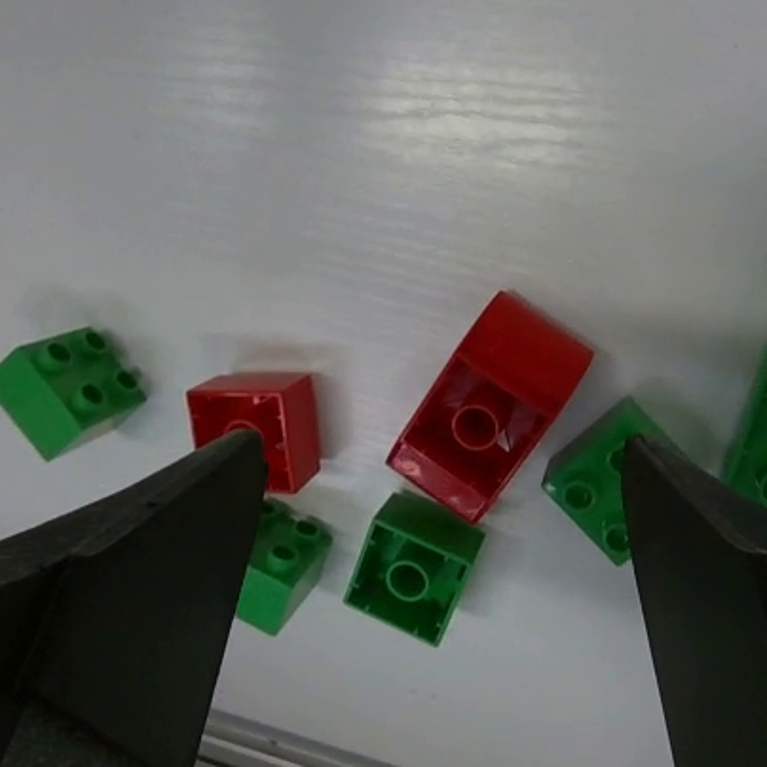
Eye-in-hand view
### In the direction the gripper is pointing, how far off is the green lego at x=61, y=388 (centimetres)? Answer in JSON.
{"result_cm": 5.3}

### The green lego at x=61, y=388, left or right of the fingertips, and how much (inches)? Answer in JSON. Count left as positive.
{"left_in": 4.6}

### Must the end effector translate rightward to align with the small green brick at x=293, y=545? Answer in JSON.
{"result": false}

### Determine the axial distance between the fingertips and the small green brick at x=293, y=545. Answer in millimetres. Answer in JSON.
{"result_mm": 22}

